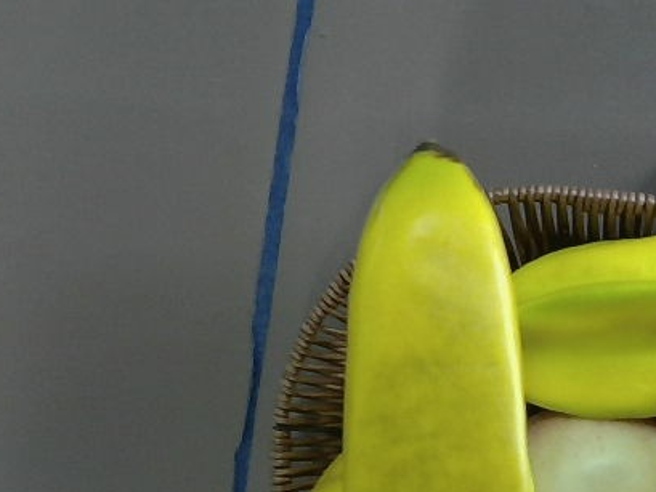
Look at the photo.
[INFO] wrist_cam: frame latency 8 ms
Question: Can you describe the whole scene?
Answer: A brown woven basket sits on a plain grey surface, holding shiny yellow-green fruit-like objects and a pale, rounded item. One long yellow object with a dark tip stands out in front of the rest. A strip of blue tape runs along the surface to the left of the basket.

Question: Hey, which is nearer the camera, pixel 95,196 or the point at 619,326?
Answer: Closer: the point at 619,326

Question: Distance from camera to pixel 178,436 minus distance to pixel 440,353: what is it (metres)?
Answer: 0.259 metres farther.

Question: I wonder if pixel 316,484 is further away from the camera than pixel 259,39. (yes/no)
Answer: No

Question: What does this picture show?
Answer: It shows smooth yellow-green objects that look like fruit in a woven basket on a grey surface.

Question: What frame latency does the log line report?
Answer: The log line reports a frame latency of 8 ms.

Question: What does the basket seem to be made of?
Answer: Woven wicker or a similar material

